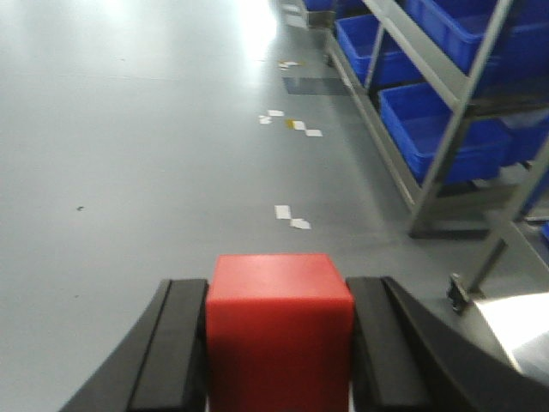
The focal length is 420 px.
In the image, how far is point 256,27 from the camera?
268.9 centimetres

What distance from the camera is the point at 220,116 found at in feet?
6.336

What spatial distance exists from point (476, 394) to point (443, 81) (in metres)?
1.340

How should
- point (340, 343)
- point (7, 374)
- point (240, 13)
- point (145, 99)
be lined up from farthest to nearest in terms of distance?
1. point (240, 13)
2. point (145, 99)
3. point (7, 374)
4. point (340, 343)

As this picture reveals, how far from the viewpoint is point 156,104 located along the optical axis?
1.946m

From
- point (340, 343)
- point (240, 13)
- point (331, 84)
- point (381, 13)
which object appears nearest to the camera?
point (340, 343)

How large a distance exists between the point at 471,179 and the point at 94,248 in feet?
4.145

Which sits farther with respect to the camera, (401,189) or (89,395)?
(401,189)

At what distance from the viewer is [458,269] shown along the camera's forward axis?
4.647 feet

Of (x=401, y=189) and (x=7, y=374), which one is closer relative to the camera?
(x=7, y=374)

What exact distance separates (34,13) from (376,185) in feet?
7.372

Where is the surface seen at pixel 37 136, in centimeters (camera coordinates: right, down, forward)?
(-93.6, -21.6, 168.5)

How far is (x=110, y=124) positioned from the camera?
1797 millimetres

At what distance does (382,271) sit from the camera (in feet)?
4.529

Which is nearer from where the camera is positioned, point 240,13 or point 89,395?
point 89,395

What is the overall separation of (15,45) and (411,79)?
1.989 meters

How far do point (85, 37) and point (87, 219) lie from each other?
1.393 m

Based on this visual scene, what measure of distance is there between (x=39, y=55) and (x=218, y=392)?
8.127ft

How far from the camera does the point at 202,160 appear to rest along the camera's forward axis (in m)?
1.690

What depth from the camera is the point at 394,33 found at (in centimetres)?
157.0

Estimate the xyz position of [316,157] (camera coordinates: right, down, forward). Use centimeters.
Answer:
(17.7, -14.4, 178.3)

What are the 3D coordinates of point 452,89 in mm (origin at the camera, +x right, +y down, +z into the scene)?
(510, -293, 1228)

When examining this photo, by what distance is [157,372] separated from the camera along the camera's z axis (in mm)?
78
